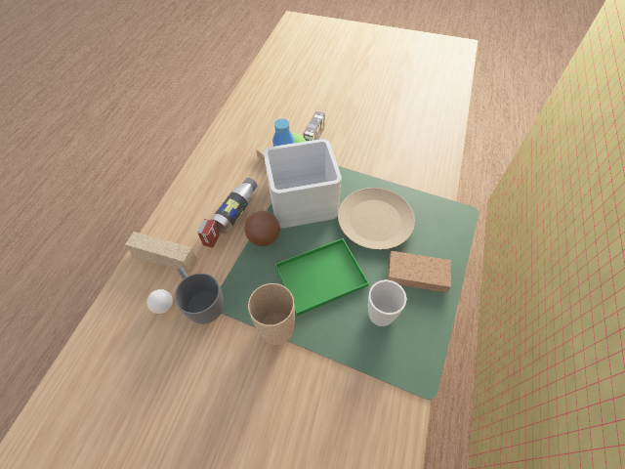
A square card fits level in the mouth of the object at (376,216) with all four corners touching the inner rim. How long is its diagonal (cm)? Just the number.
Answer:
15
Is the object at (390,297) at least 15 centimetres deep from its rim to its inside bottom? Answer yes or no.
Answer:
no
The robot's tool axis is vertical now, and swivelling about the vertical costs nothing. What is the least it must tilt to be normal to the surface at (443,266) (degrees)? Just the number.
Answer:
0
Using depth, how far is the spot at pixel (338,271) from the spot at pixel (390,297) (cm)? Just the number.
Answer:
11
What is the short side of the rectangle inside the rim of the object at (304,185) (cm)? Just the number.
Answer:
11
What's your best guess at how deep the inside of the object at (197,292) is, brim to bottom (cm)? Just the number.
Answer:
6
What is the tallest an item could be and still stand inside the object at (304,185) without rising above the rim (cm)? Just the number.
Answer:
11
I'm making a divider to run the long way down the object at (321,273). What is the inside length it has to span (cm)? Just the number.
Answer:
14
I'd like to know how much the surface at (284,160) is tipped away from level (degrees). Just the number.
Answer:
90
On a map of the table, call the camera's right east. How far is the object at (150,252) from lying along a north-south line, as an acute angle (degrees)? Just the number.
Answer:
72
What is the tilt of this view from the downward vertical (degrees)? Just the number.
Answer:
34
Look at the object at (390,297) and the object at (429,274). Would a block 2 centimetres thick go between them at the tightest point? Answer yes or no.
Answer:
yes
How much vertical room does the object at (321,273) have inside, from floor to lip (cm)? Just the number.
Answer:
1
